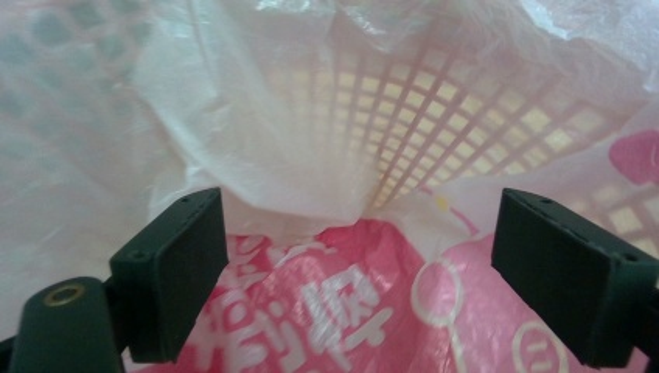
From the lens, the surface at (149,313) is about 6.6 cm away.
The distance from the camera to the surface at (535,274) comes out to 8.2 cm.
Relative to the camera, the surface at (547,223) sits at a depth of 7.8 cm.
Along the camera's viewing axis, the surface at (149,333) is 6.7 cm out.
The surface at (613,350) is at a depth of 6.7 cm.
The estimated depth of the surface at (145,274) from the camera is 6.4 cm.
